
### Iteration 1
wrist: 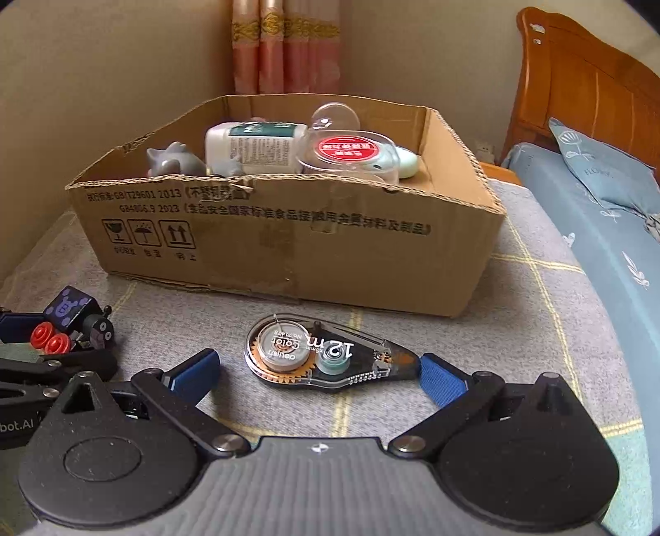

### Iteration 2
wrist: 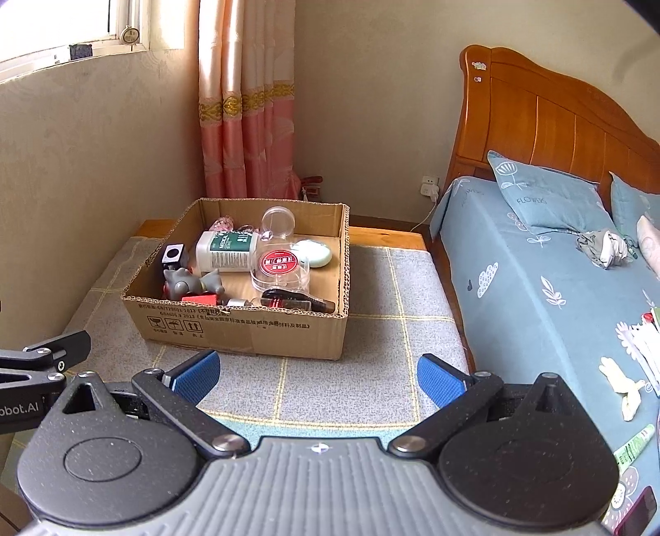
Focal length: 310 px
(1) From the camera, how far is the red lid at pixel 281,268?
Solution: About 36.3 cm.
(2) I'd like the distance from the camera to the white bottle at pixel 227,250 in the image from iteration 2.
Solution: About 38.5 cm.
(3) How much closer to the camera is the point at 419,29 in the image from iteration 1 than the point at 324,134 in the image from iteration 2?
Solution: 44.4 cm.
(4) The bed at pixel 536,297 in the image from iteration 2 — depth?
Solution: About 60.2 cm.
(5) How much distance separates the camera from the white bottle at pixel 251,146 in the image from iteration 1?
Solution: About 22.2 cm.
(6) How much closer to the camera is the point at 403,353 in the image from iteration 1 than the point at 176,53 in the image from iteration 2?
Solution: 35.5 cm.
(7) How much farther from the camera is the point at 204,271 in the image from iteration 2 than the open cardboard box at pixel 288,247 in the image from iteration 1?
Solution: 24.5 cm.
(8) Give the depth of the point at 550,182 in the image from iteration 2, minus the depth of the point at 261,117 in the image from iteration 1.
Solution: 65.7 cm.
